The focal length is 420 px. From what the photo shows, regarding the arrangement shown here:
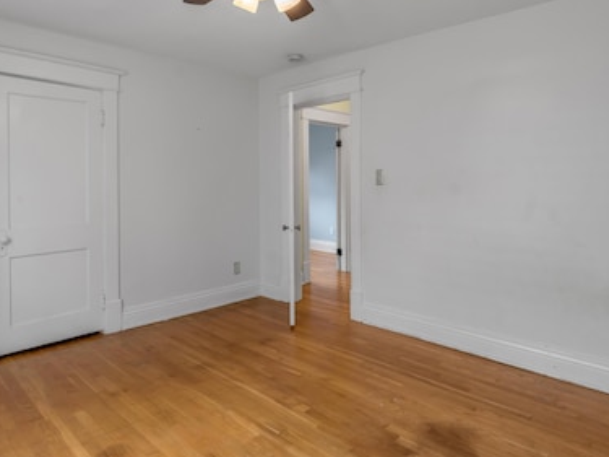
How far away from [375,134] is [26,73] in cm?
289

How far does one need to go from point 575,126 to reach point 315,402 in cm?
244

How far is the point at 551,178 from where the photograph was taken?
292cm

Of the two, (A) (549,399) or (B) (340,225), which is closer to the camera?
(A) (549,399)

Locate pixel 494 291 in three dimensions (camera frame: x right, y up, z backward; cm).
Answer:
(142, -46, -322)

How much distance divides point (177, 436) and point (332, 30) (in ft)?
9.83

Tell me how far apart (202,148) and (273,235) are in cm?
125

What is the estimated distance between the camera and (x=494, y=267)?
321 cm

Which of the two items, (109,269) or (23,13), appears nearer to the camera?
(23,13)

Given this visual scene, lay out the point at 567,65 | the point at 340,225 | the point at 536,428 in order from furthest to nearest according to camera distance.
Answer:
the point at 340,225 > the point at 567,65 > the point at 536,428

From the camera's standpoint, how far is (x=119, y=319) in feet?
12.6

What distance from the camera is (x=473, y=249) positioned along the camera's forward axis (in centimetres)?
332

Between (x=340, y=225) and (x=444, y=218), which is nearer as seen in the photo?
(x=444, y=218)

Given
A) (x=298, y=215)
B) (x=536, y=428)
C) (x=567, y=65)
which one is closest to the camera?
(x=536, y=428)

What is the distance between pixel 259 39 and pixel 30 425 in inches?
123

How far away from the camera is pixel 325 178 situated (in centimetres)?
776

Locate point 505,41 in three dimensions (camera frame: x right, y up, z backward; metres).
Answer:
(1.47, 1.37, -3.02)

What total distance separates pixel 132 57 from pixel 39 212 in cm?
159

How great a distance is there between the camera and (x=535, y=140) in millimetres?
2966

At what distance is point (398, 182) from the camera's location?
3.70 meters

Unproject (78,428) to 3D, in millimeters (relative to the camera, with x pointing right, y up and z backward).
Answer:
(-1210, -1061, -2326)

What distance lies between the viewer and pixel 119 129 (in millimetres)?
3751

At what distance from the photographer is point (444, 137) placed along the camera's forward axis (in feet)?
11.2
